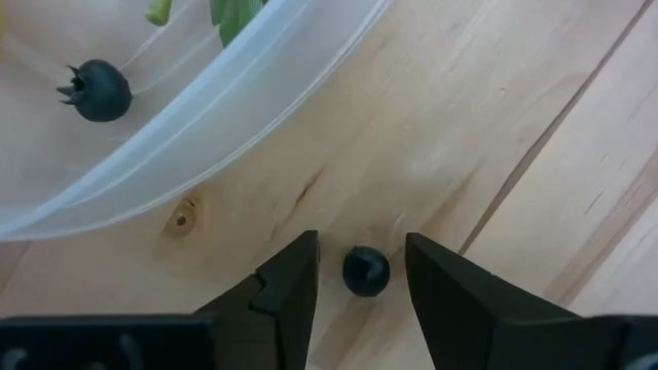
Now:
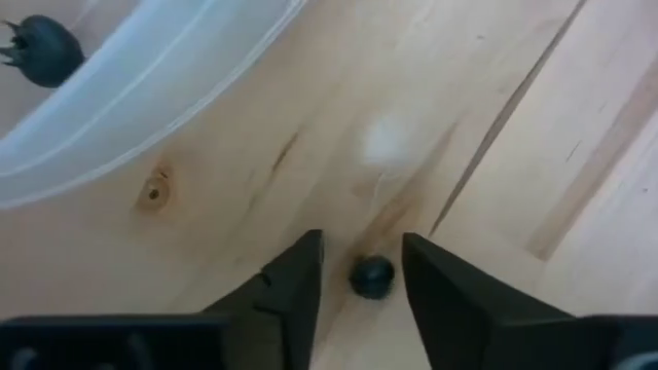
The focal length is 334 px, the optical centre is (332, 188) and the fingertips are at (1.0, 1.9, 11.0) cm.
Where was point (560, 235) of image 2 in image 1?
[579, 285]
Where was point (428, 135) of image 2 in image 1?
[446, 180]
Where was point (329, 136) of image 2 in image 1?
[350, 176]
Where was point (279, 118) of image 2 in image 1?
[304, 156]
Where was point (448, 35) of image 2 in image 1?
[471, 86]
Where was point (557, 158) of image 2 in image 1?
[576, 210]
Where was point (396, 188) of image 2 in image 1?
[414, 228]
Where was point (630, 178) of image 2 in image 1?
[651, 234]
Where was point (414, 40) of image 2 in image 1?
[438, 90]
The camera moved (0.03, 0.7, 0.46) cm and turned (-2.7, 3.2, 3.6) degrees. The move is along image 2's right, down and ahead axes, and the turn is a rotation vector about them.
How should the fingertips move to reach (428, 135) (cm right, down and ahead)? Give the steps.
Match in image 1: (446, 180)
Lens distortion: small
Corrected for the turn = (446, 180) rotated by (2.7, -3.2, -3.6) degrees = (425, 158)
Parallax in y = 158 - 135 = 23 px
Pixels from centre = 158 - 188 = -30 px
Depth = (focal length × move down - pixels from centre × move ahead) / parallax = (334 × 0.7 - (-30) × 0.46) / 23 = (233.8 - (-13.8)) / 23 = 247.6 / 23 = 10.8 cm
Right of the camera = (x - centre x) × depth / focal length = (428 - 332) × 10.8 / 334 = 3.1 cm
Down from the camera = (y - centre y) × depth / focal length = (135 - 188) × 10.8 / 334 = -1.7 cm
From the fingertips = (right, down, depth) - fingertips = (3.1, -1.7, 10.8) - (1.0, 1.9, 11.0) = (2.1, -3.6, -0.2) cm
Between the fingers? no
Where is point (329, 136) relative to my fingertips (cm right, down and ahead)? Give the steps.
Match in image 1: (350, 176)
Lens distortion: small
Corrected for the turn = (350, 176) rotated by (2.7, -3.2, -3.6) degrees = (330, 160)
Parallax in y = 160 - 136 = 24 px
Pixels from centre = 160 - 188 = -28 px
Depth = (focal length × move down - pixels from centre × move ahead) / parallax = (334 × 0.7 - (-28) × 0.46) / 24 = (233.8 - (-12.88)) / 24 = 246.68 / 24 = 10.3 cm
Right of the camera = (x - centre x) × depth / focal length = (329 - 332) × 10.3 / 334 = -0.1 cm
Down from the camera = (y - centre y) × depth / focal length = (136 - 188) × 10.3 / 334 = -1.6 cm
From the fingertips = (right, down, depth) - fingertips = (-0.1, -1.6, 10.3) - (1.0, 1.9, 11.0) = (-1.1, -3.5, -0.7) cm
Between the fingers? no
